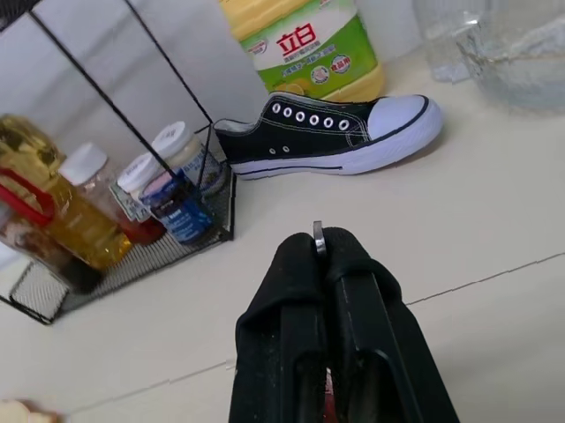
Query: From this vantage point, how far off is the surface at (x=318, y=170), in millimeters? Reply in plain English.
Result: The distance from the camera to the surface at (x=318, y=170) is 393 millimeters.
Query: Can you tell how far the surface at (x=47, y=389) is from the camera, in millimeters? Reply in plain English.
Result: From the viewpoint of this photo, the surface at (x=47, y=389) is 379 millimeters away.
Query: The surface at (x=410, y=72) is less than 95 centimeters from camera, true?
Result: Yes
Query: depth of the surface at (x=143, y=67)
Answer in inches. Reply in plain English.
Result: The surface at (x=143, y=67) lies at roughly 19.7 inches from the camera.
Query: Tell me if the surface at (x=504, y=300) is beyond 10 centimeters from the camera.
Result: Yes
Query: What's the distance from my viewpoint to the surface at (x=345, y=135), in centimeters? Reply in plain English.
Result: From the viewpoint of this photo, the surface at (x=345, y=135) is 34.4 centimeters away.
